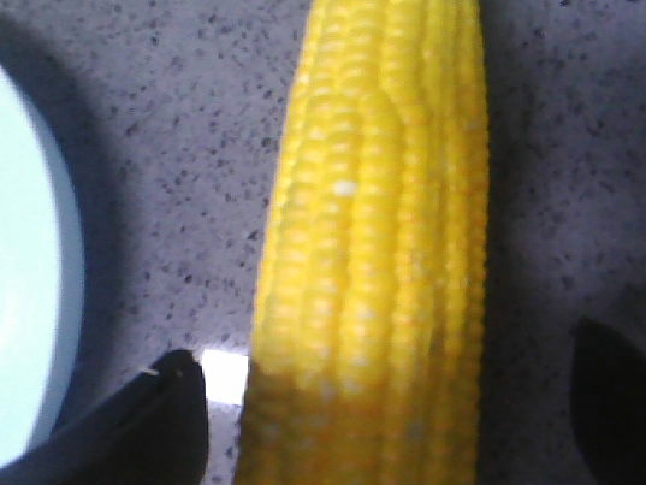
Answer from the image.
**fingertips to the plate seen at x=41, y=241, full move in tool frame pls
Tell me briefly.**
Move 3.8 in to the left, 0.4 in up and 2.0 in forward.

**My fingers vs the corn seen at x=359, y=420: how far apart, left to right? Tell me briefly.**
I'd say 0.3 in to the left.

